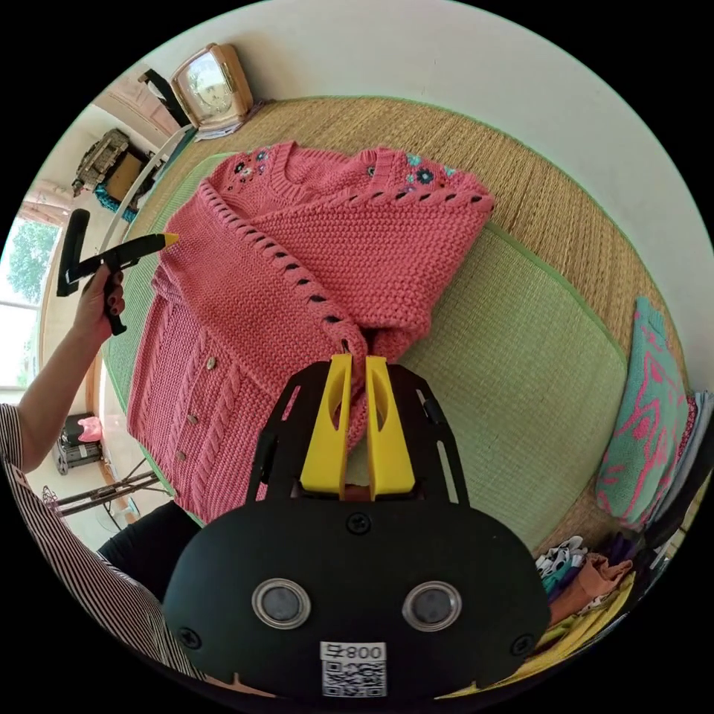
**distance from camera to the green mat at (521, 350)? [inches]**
7.6 inches

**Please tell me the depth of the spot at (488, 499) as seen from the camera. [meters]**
0.198 meters

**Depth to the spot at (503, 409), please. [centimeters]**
19.6 centimeters

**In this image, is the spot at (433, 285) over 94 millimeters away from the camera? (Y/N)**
Y

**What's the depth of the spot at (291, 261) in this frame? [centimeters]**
18.9 centimeters

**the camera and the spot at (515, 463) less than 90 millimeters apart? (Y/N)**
N

